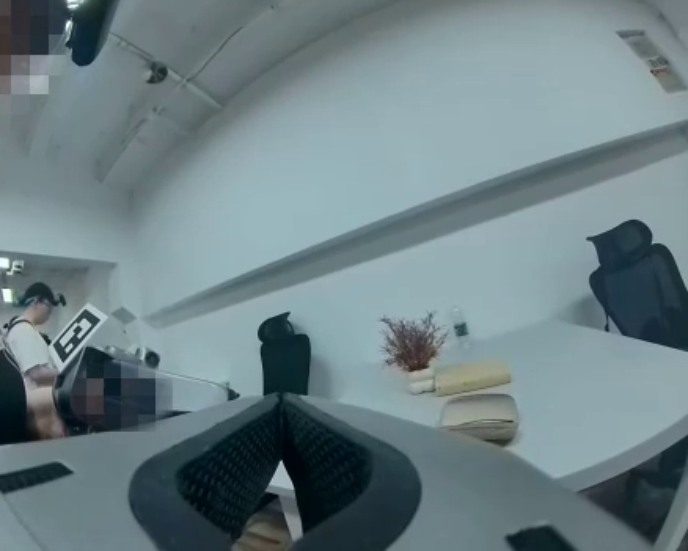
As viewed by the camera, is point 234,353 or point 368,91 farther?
point 234,353

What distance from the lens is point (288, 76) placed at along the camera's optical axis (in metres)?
1.435

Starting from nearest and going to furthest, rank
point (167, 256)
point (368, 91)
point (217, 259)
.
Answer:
1. point (368, 91)
2. point (217, 259)
3. point (167, 256)

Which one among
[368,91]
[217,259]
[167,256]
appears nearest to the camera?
[368,91]

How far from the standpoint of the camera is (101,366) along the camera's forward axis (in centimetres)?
10.6

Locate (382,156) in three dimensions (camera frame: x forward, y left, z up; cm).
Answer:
(122.2, -22.3, 62.9)

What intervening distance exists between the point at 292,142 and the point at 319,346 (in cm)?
130.6

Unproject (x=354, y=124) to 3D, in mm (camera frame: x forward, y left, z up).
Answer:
(1276, -92, 869)

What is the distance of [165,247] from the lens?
1.756 m

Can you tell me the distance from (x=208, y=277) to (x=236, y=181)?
0.744 meters

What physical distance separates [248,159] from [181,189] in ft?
2.652

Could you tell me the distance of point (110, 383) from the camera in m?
0.102

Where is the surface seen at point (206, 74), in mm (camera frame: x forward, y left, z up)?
(1309, 953, 1590)

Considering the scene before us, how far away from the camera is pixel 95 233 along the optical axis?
5.252 feet

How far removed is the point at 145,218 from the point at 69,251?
0.865 metres

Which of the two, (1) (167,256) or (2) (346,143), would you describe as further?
(1) (167,256)

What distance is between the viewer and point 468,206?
47.86 inches

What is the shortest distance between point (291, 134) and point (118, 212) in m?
2.270

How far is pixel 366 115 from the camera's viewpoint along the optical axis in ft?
4.117

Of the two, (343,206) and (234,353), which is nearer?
(343,206)

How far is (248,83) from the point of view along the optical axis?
61.14 inches

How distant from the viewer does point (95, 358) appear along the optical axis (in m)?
0.108

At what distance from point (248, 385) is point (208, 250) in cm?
107.7
